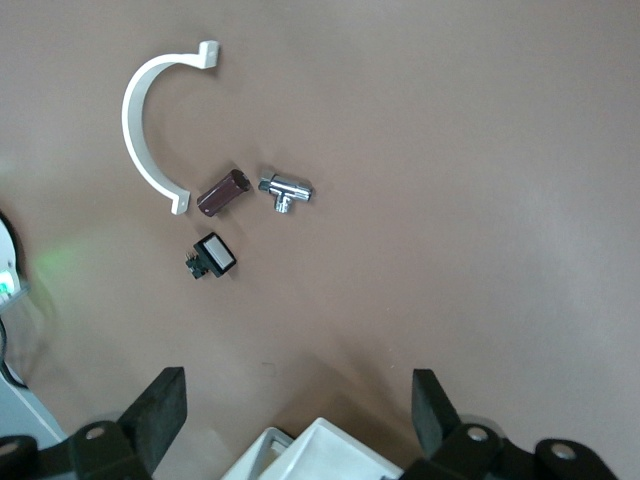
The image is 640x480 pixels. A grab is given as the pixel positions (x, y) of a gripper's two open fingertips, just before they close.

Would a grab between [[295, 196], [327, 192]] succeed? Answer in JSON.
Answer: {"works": false, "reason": "finger_hits_object"}

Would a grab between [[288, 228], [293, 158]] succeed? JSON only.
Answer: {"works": true}

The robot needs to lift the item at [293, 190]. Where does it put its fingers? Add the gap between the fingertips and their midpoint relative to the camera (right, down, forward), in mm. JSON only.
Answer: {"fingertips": [[278, 216], [291, 168]], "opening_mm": 59, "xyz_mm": [-44, -58, 443]}

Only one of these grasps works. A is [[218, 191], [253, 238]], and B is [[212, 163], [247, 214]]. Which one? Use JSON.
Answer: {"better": "B", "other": "finger_hits_object"}

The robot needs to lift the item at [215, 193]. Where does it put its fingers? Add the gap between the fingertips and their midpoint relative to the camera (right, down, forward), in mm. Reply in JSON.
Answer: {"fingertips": [[214, 175], [238, 208]], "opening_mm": 46, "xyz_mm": [-115, -62, 460]}

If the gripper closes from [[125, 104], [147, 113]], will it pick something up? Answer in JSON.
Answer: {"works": true}

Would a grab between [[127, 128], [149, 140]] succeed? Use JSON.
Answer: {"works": true}

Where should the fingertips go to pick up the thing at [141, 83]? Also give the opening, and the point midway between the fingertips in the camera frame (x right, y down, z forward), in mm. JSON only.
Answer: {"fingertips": [[117, 106], [155, 117]], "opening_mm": 51, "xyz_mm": [-219, -155, 452]}

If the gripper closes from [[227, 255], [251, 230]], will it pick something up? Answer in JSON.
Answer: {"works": false, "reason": "finger_hits_object"}

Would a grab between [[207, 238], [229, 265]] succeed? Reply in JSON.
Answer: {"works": false, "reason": "too_narrow"}

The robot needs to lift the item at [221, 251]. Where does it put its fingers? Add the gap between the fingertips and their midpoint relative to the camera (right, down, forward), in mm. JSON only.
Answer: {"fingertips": [[203, 230], [237, 269]], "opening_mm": 65, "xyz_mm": [-130, 8, 490]}

